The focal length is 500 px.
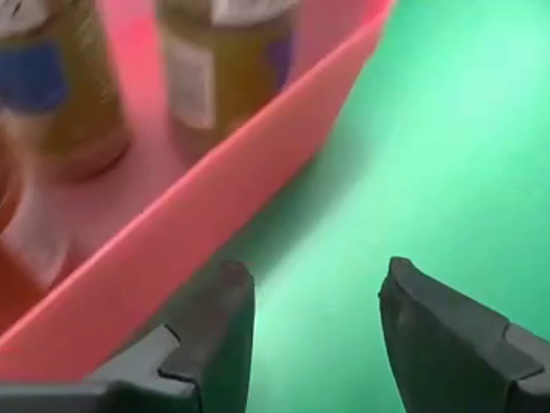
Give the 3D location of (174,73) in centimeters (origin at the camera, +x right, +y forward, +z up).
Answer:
(-3.1, 15.3, 4.1)

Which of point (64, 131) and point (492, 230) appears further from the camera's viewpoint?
point (492, 230)

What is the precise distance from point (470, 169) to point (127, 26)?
0.535ft

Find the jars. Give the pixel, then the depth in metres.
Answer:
(221, 12), 0.125 metres

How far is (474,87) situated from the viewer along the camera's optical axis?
228mm

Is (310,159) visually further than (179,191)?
Yes

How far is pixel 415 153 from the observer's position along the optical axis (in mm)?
207

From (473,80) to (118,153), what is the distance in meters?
0.16

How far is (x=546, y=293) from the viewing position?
7.10 inches

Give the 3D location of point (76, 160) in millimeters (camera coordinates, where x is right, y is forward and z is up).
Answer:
(-68, 169, 16)

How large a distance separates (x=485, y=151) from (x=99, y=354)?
0.556 feet

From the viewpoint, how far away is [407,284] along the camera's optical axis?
91 millimetres

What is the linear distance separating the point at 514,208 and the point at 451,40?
0.10 m

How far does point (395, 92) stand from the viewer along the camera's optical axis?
223mm

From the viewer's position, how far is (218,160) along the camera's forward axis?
0.12 m

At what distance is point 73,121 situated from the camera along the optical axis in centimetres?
15.5

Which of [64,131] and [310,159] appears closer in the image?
[64,131]

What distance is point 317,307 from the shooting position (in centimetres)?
17.1
